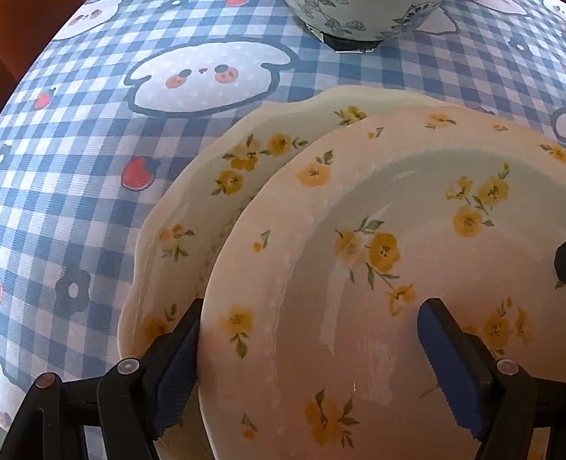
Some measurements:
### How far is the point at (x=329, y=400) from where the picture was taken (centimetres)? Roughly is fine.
11 centimetres

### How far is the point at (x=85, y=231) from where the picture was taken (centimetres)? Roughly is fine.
16 centimetres

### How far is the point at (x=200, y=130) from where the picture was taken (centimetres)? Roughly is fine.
18 centimetres

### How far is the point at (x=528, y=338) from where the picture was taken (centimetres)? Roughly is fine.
11 centimetres

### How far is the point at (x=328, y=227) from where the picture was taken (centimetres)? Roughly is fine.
11 centimetres

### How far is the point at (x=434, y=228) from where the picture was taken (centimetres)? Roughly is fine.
13 centimetres

